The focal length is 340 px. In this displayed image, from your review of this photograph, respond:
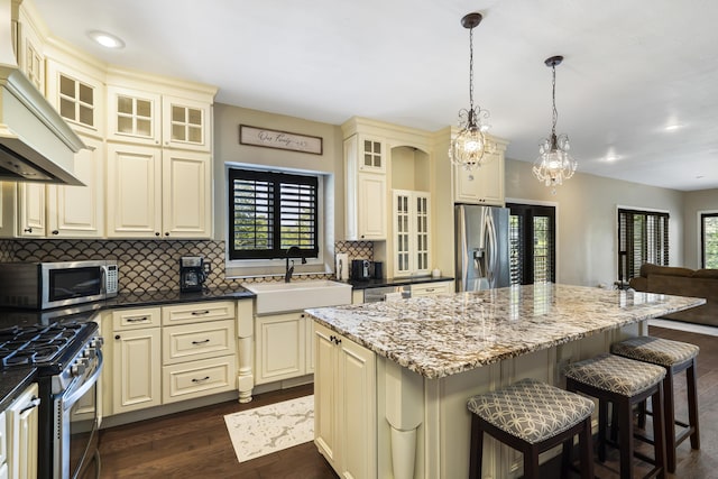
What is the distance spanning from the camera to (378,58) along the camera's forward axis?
2.54 m

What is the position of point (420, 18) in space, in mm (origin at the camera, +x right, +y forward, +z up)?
(373, 2078, 1348)

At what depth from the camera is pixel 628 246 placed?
7738mm

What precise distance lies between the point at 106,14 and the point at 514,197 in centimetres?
548

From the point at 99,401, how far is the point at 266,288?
1.49m

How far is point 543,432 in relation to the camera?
1.30 m

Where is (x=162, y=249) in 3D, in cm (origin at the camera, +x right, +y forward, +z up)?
(-179, 310, -9)

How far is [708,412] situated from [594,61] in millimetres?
2816

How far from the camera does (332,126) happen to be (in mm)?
3984

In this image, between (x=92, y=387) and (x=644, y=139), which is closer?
(x=92, y=387)

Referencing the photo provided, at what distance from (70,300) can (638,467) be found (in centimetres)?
375

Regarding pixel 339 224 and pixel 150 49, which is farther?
pixel 339 224

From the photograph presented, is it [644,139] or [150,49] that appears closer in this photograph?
[150,49]

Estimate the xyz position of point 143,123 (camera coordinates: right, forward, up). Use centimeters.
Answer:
(-178, 281, 95)

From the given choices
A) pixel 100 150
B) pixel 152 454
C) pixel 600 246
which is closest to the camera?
pixel 152 454

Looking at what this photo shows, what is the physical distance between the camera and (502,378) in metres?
1.69

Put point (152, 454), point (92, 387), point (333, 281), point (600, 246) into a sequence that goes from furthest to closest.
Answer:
1. point (600, 246)
2. point (333, 281)
3. point (152, 454)
4. point (92, 387)

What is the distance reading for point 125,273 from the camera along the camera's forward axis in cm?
294

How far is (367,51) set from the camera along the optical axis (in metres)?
2.44

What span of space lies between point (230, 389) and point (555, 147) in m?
3.36

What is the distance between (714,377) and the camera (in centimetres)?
326

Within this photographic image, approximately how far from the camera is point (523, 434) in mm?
1285

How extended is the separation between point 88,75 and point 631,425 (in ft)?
13.2
